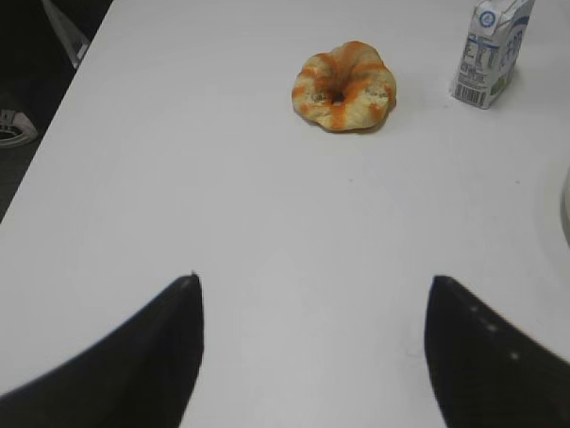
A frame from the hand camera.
**To get my fingers lined up with the milk, which way and how far do I move sideways?**
17.2 centimeters to the right, approximately.

**What forward distance along the tool axis separates the fingertips from the milk?**
I'd say 34.4 centimeters.

**gripper cam: up or down to line up with the milk?**
Shift up.

